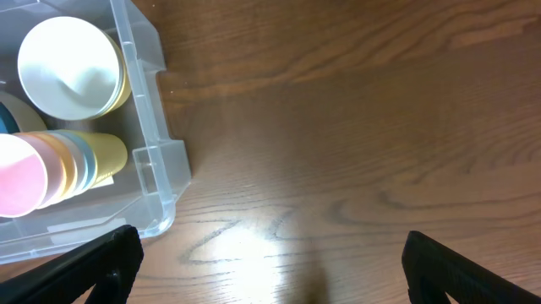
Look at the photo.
<question>If the robot shifts sideways to the camera's left, does it go away from or toward the pink cup at (23, 171)?
A) toward
B) away from</question>
<answer>A</answer>
<question>If the camera pans right, will the pink cup at (23, 171) drift toward the middle of the frame?
A) no
B) yes</question>
<answer>A</answer>
<question>Which side edge, left or right, would the yellow cup at (106, 143) leave the frame through if it took the shortest horizontal path out?
A) left
B) right</question>
<answer>A</answer>
<question>Would the yellow cup at (106, 143) survive a crop that discards the right half of the image?
A) yes
B) no</question>
<answer>A</answer>
<question>If the white bowl at (70, 64) were pushed a little toward the left edge of the frame, would it get farther from the centre?
A) yes
B) no</question>
<answer>A</answer>
